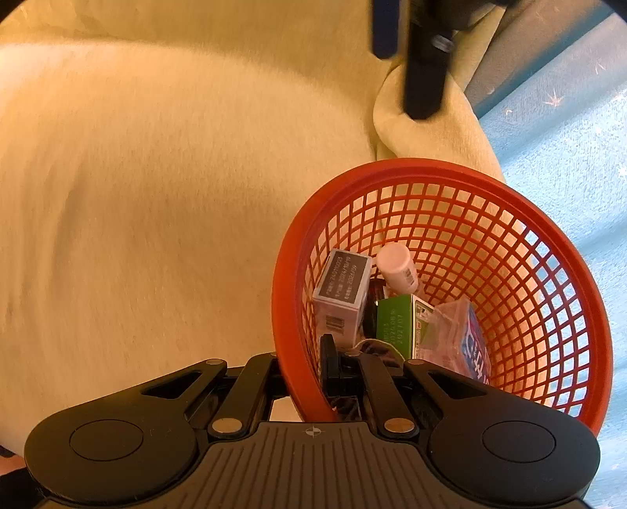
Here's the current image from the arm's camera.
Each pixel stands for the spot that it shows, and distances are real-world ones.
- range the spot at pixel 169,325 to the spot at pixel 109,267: 7.8 cm.
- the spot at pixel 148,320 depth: 23.4 cm.
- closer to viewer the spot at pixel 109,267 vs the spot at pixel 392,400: The spot at pixel 392,400.
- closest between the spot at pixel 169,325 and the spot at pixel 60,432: The spot at pixel 60,432.
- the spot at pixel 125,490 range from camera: 3.9 cm.
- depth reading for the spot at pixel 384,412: 6.4 cm.
